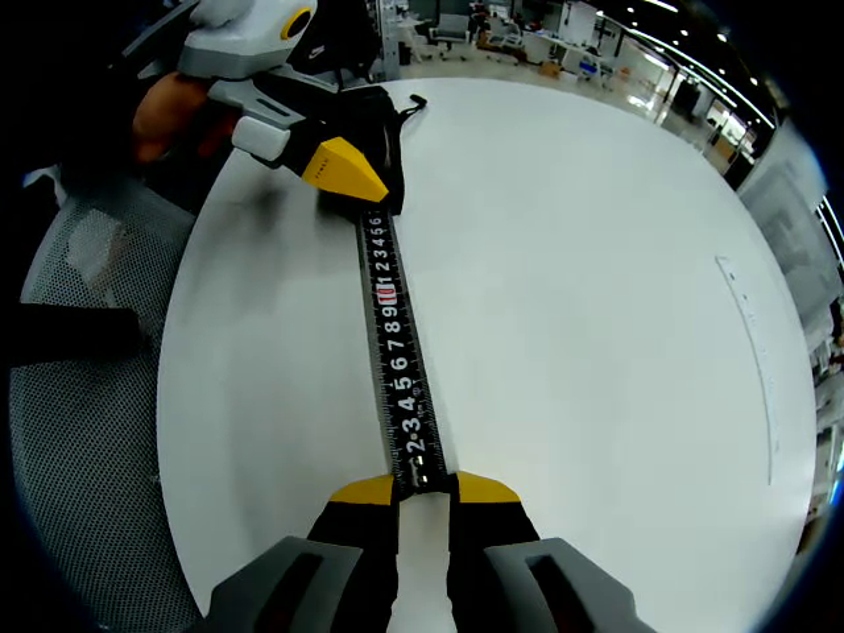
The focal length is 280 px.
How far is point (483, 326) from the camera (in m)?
0.146
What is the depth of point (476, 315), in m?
0.148
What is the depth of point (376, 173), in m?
0.155
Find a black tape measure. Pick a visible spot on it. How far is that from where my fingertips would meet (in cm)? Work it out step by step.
Where the fingertips would meet: pixel (435, 461), depth: about 12.5 cm
Black tape measure: pixel (402, 392), depth: about 11.9 cm
Forward = object depth - fingertip depth = 11.9 - 12.5 = -0.6 cm
Right of the fingertips: about -1.5 cm
Down from the fingertips: about -3.7 cm
Total distance = sqrt(forward^2 + right^2 + down^2) = sqrt((-0.6)^2 + (-1.5)^2 + (-3.7)^2) = 4.0 cm
